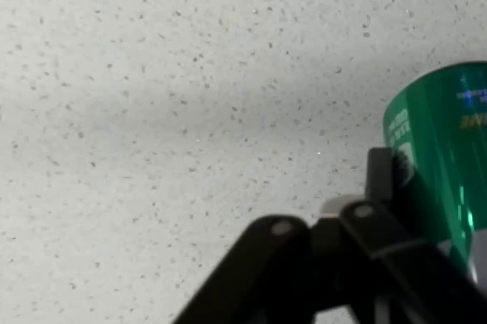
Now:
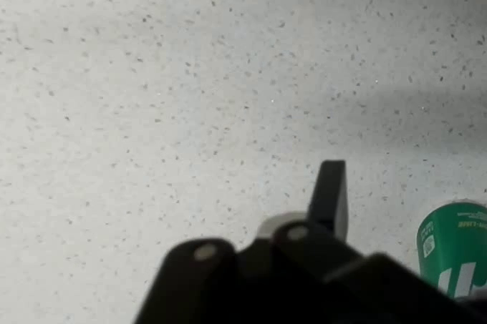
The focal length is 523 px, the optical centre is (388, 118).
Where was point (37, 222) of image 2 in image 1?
[36, 285]
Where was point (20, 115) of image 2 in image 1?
[41, 158]
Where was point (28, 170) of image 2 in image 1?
[38, 222]
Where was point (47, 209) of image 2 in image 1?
[50, 270]
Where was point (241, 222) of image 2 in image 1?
hidden
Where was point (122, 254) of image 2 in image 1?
out of view
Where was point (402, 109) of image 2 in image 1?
hidden
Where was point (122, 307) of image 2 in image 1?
out of view
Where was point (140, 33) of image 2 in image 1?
[188, 74]
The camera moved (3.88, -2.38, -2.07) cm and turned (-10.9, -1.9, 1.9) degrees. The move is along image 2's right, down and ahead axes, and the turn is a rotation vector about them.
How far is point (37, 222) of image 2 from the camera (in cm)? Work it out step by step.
Match in image 1: (36, 285)
Lens distortion: small
Without the rotation = (36, 285) rotated by (10.9, 1.9, -1.9) degrees = (78, 189)
Shift in x = 78 - 37 = 41 px
Pixels from centre = 78 - 388 = -310 px
Depth = (focal length * move right - pixels from centre * move ahead) / shift = (523 * 3.88 - (-310) * (-2.07)) / 41 = (2029.24 - 641.7) / 41 = 1387.54 / 41 = 33.8 cm
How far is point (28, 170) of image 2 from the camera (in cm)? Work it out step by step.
Match in image 1: (38, 222)
Lens distortion: small
Without the rotation = (38, 222) rotated by (10.9, 1.9, -1.9) degrees = (71, 131)
Shift in x = 71 - 28 = 43 px
Pixels from centre = 71 - 388 = -317 px
Depth = (focal length * move right - pixels from centre * move ahead) / shift = (523 * 3.88 - (-317) * (-2.07)) / 43 = (2029.24 - 656.19) / 43 = 1373.05 / 43 = 31.9 cm
